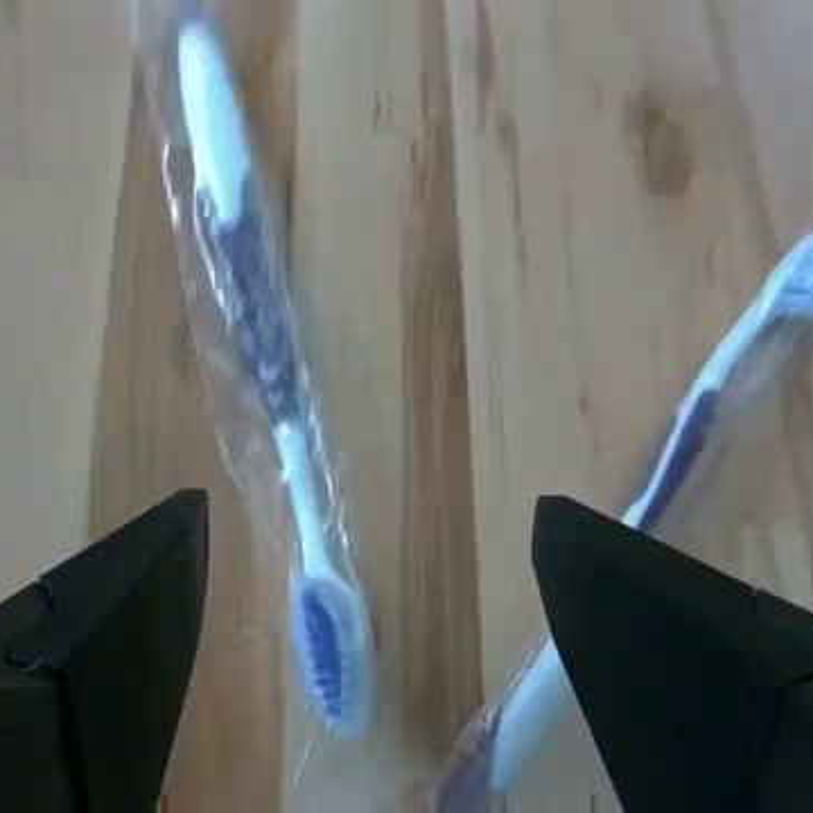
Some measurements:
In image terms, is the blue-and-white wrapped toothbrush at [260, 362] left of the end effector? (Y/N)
Y
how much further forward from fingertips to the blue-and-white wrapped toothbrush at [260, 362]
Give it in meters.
0.072
